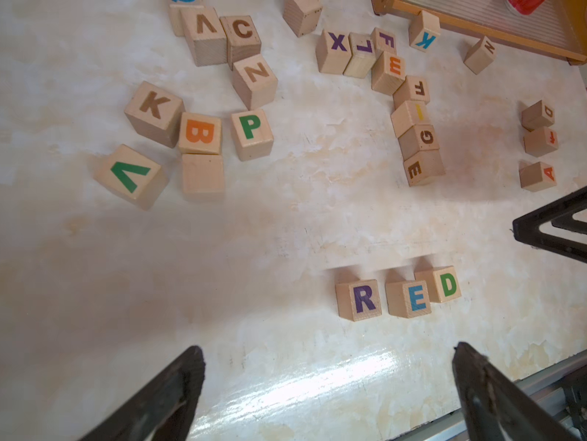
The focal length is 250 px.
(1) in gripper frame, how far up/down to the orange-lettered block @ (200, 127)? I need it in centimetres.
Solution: 5.8 cm up.
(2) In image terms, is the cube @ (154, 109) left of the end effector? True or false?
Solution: True.
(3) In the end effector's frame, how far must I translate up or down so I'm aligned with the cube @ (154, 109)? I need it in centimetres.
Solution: 7.1 cm up.
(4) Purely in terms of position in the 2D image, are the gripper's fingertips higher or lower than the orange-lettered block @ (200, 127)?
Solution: Lower.
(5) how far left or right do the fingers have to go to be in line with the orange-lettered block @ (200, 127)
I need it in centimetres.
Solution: 9.9 cm left.
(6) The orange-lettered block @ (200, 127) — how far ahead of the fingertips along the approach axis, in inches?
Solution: Roughly 5.6 in.
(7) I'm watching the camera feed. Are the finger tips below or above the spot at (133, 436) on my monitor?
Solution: Above.
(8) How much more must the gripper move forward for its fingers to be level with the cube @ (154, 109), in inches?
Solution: Roughly 5.5 in.
